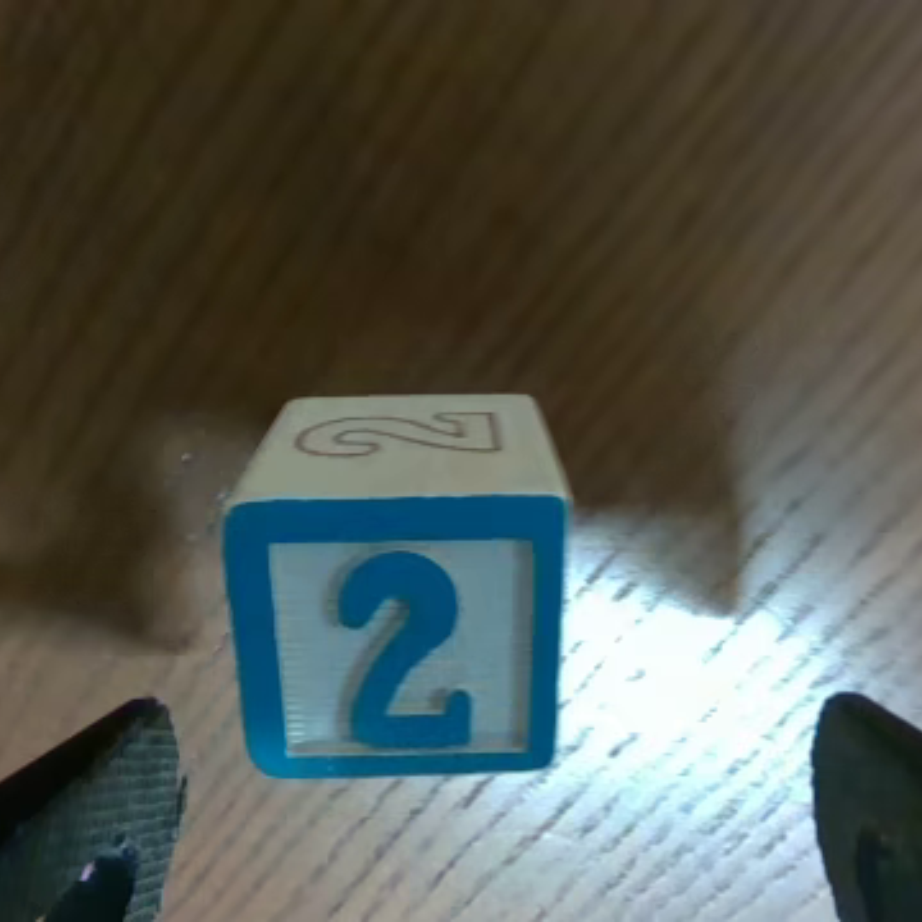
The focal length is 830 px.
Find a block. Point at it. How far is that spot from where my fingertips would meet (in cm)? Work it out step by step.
Where the fingertips would meet: at (482, 762), depth ≈ 9.5 cm
Block: at (398, 513), depth ≈ 6.9 cm
Forward = object depth - fingertip depth = 6.9 - 9.5 = -2.6 cm
Right of the fingertips ≈ -0.7 cm
Down from the fingertips ≈ -3.0 cm
Distance = √(forward² + right² + down²) = √((-2.6)² + (-0.7)² + (-3.0)²) = 4.0 cm
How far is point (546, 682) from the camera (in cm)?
7.5
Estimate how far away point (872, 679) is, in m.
0.114
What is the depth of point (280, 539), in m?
0.070
